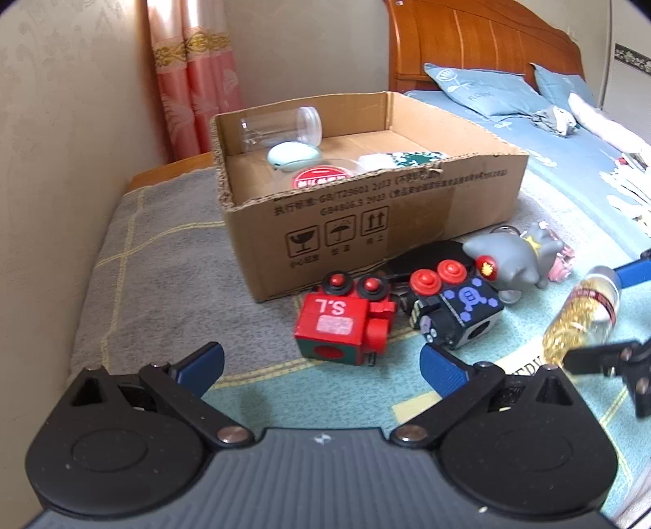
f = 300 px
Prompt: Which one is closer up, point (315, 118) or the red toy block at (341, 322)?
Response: the red toy block at (341, 322)

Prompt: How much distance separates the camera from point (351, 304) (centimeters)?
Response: around 16.7 centimeters

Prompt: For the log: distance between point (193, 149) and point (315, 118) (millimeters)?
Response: around 441 millimeters

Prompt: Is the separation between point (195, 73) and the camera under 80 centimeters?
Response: yes

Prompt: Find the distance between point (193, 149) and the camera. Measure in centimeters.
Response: around 63.1 centimeters

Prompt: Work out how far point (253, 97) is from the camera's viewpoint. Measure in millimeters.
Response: around 1165 millimeters

